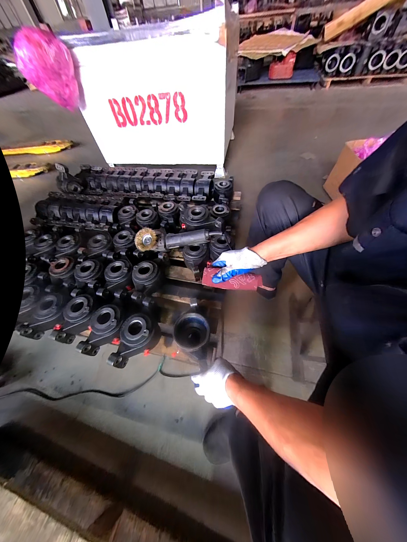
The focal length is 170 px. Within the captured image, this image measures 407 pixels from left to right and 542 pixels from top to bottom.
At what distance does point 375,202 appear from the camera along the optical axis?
0.238m

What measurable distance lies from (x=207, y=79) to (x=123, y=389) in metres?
1.654

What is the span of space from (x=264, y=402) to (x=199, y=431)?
0.423 m

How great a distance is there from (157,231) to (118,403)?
2.244 ft

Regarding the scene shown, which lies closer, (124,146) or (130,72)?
(130,72)

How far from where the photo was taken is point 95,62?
3.196 ft

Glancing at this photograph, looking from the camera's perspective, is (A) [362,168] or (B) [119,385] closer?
(A) [362,168]

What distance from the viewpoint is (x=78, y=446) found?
562 mm

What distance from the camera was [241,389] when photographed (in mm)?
313

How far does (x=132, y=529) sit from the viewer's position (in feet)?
1.470

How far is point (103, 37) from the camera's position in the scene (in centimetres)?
91.2

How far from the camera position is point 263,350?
673mm

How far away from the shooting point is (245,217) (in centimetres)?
110.4

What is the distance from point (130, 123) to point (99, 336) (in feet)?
4.582

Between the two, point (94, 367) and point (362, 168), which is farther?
point (94, 367)

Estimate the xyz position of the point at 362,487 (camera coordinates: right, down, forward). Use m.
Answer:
(0.131, 0.178, 0.141)

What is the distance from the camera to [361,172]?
303 millimetres

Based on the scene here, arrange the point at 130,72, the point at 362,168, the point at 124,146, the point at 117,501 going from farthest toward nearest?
the point at 124,146, the point at 130,72, the point at 117,501, the point at 362,168

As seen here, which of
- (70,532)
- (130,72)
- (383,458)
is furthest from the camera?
(130,72)

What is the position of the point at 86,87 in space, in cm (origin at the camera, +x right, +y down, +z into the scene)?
(-71.0, -111.9, 104.3)

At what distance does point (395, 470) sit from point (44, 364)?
1000mm

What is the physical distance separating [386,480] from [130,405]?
67.6cm

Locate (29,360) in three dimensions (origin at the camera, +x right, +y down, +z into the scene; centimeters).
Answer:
(-71.7, 36.9, 70.7)
